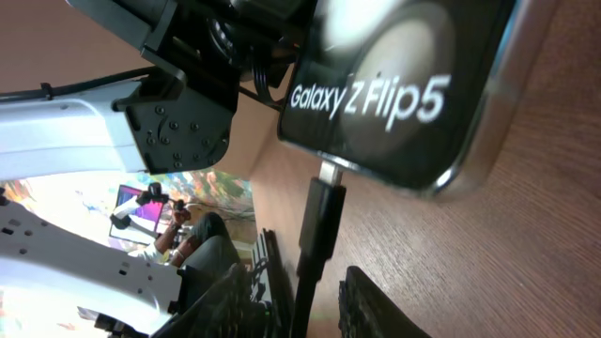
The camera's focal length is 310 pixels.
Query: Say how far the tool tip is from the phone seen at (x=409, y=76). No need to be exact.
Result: 69 millimeters
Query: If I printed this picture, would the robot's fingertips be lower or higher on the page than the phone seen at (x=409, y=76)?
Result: lower
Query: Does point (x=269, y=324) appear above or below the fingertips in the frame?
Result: below
